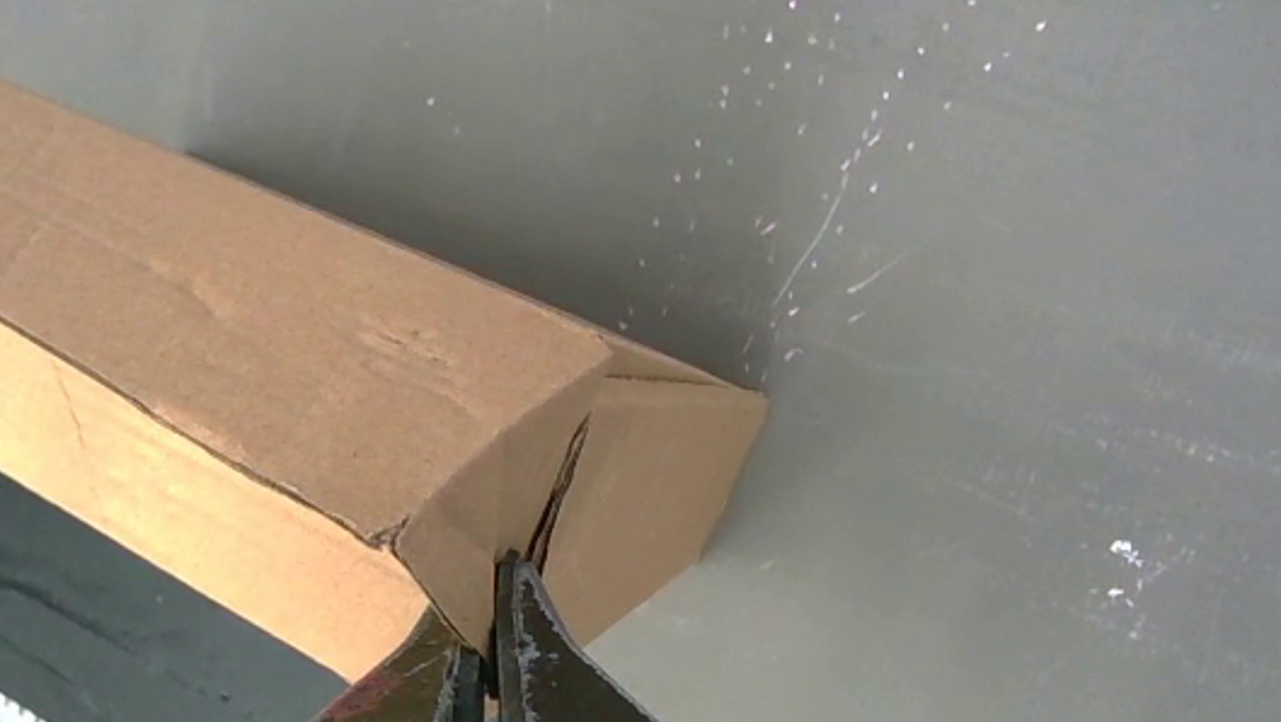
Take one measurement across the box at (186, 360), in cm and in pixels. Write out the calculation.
Physical size ~ 7.8 cm
Opposite edges: (113, 536), (258, 189)
Size in the image = sqrt((258 - 113)**2 + (536 - 189)**2) = 376 px
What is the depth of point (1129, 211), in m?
0.267
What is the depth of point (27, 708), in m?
0.440
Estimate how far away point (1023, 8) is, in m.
0.273
